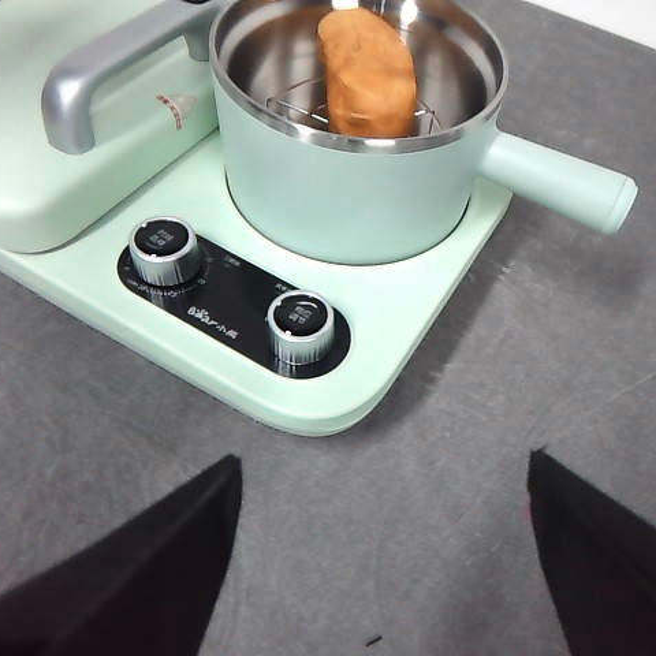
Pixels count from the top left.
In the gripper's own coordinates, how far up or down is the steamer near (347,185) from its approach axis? 2.8 centimetres up
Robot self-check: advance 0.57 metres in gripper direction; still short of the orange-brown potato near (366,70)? nope
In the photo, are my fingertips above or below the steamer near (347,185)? below
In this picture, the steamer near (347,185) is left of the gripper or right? left
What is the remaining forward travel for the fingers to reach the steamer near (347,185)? about 20.1 centimetres
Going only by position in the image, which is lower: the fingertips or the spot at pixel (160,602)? the spot at pixel (160,602)
